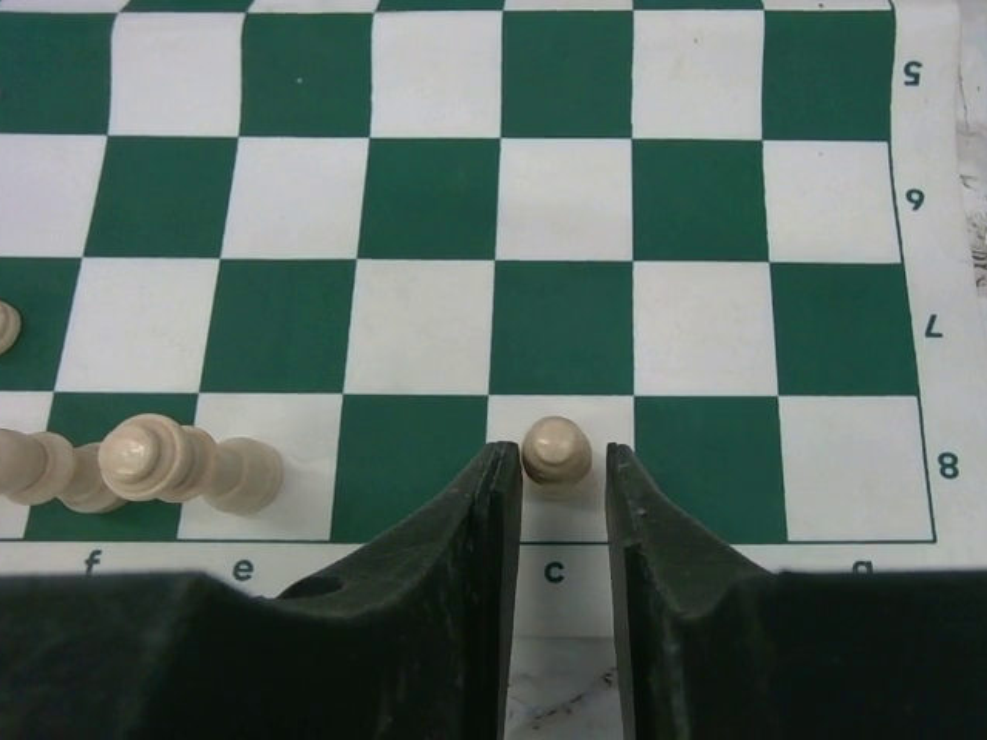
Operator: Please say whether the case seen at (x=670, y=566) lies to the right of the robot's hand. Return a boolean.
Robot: no case visible
Operator: Where in the image can you see the board?
Robot: (x=420, y=201)
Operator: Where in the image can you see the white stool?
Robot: not visible
